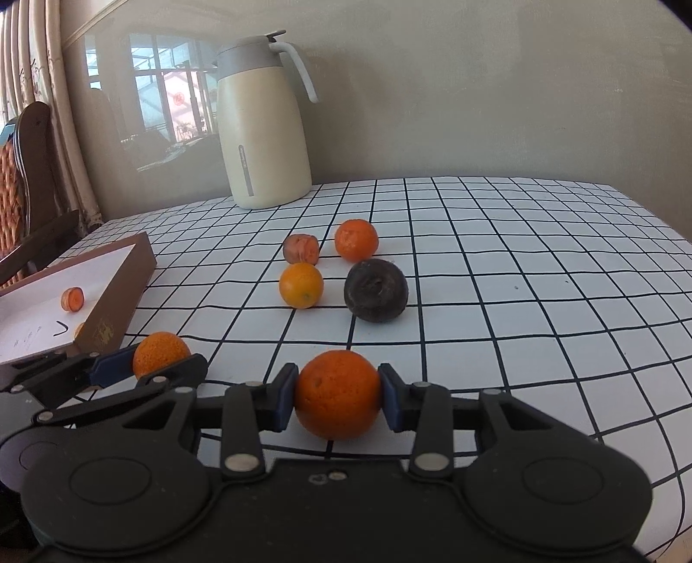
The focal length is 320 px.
### Distance from camera to the point at (359, 197) minus distance to the point at (527, 316): what is it?
A. 160 mm
B. 253 mm
B.

### How far away from the viewer does the point at (400, 72) sit?
A. 764 mm
B. 442 mm
B.

### which is nearer, the point at (319, 109) or the point at (240, 83)
A. the point at (319, 109)
B. the point at (240, 83)
B.

### Find the depth of the point at (419, 214).
A. 212 mm
B. 377 mm
B.

